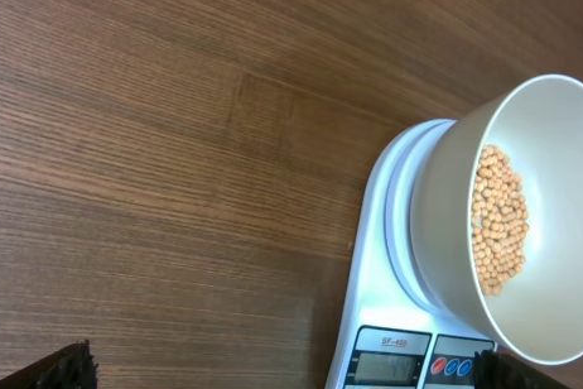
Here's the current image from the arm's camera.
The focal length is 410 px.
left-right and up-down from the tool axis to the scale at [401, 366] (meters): right 0.075 / down 0.143
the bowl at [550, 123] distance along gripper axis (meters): 0.208
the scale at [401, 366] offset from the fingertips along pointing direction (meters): 0.143
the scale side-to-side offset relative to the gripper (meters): right 0.075
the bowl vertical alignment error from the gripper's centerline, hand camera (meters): up 0.013
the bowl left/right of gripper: right
